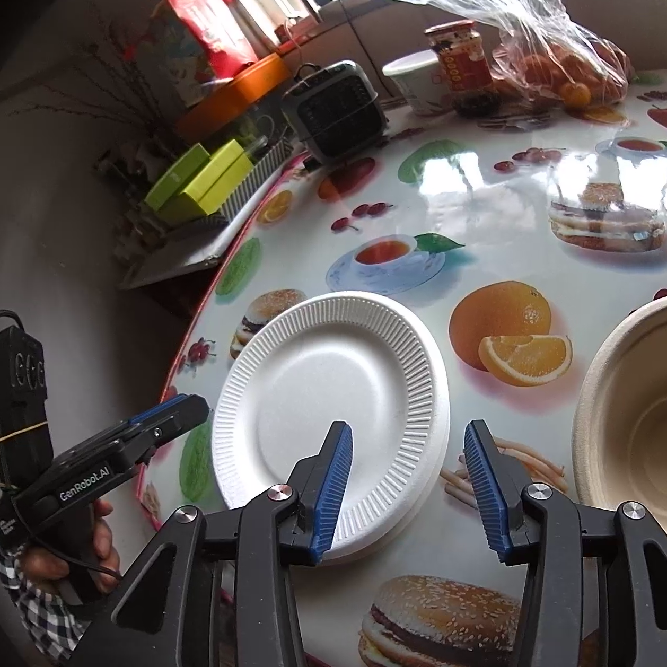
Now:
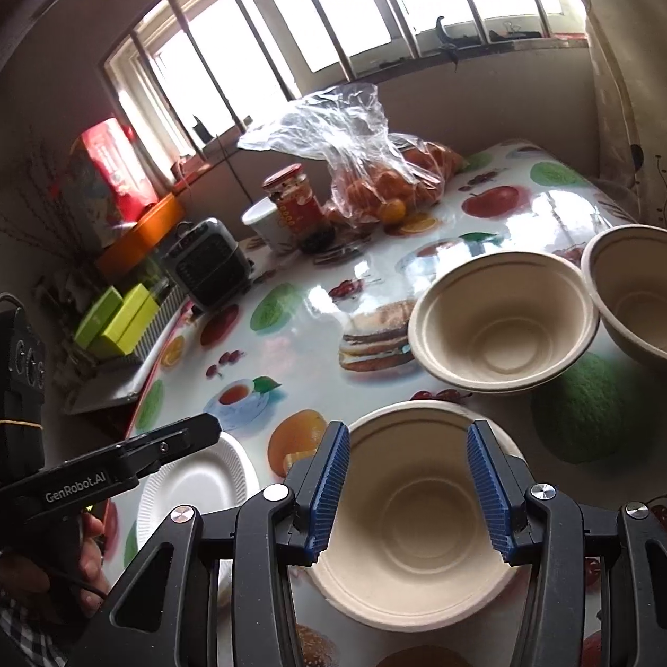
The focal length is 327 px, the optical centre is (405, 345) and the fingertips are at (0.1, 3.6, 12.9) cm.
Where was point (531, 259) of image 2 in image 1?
out of view
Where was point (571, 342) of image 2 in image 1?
out of view
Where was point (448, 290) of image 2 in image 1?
out of view
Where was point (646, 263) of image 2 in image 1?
out of view
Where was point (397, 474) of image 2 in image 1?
[659, 384]
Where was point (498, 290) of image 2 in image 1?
out of view
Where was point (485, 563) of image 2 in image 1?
out of view
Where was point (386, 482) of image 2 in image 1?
[645, 393]
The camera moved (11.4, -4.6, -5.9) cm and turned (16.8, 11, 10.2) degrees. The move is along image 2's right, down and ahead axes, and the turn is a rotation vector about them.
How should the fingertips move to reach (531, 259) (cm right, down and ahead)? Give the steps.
Same point in image 1: out of view, so can't triangulate
Depth by eye ≈ 23.3 cm
Right of the camera ≈ 9.7 cm
Down from the camera ≈ -6.6 cm
From the fingertips = (right, down, depth) - fingertips = (9.7, -6.6, 23.3) - (0.1, 3.6, 12.9) = (9.6, -10.2, 10.4) cm
Would the fingertips close on that exact spot? no
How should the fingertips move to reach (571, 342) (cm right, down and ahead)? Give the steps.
Same point in image 1: out of view, so can't triangulate
Depth by eye ≈ 19.9 cm
Right of the camera ≈ 11.1 cm
Down from the camera ≈ -0.2 cm
From the fingertips = (right, down, depth) - fingertips = (11.1, -0.2, 19.9) - (0.1, 3.6, 12.9) = (11.0, -3.8, 7.0) cm
Would the fingertips close on that exact spot? no
